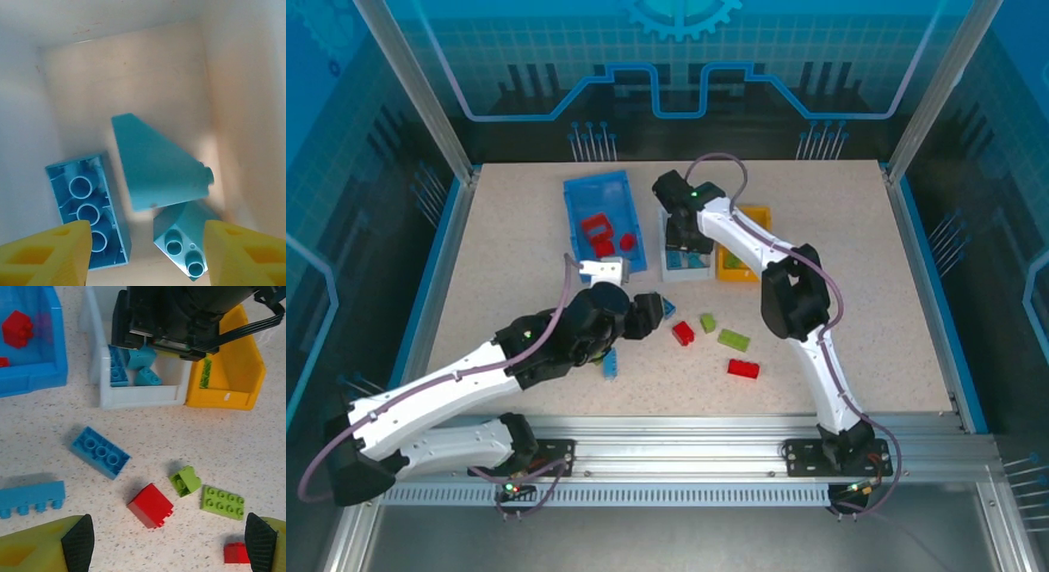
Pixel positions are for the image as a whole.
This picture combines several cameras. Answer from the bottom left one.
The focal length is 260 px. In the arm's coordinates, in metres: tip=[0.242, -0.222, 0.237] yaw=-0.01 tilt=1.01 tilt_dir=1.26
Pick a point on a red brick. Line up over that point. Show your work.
Red brick: pixel (151, 506)
Where the gripper would land: (81, 553)
Error right in the picture ≈ 0.065 m
Error up in the picture ≈ 0.050 m
Picture right, in the arm's axes = (cos(yaw), sin(yaw)) = (cos(-0.01), sin(-0.01)) = (1.000, -0.010)
Picture up, in the arm's axes = (-sin(yaw), cos(yaw)) = (0.010, 1.000)
Move = error right × picture right + error up × picture up = 0.065 × (1.000, -0.010) + 0.050 × (0.010, 1.000) = (0.066, 0.049) m
Target = tip + move = (0.242, -0.222) + (0.066, 0.049) = (0.308, -0.173) m
Distance to move = √(0.066² + 0.049²) = 0.082 m
Lined up already (within 0.02 m)? 0.082 ≥ 0.02, so no
